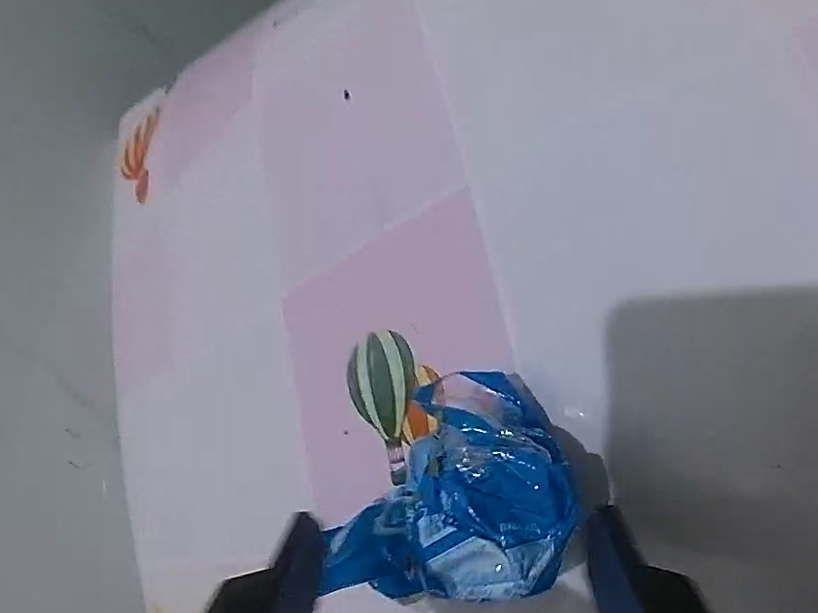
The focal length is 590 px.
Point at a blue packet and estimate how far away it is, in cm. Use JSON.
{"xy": [484, 510], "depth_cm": 12.3}
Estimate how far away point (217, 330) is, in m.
0.250
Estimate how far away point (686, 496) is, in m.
0.123
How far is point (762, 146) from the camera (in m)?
0.109
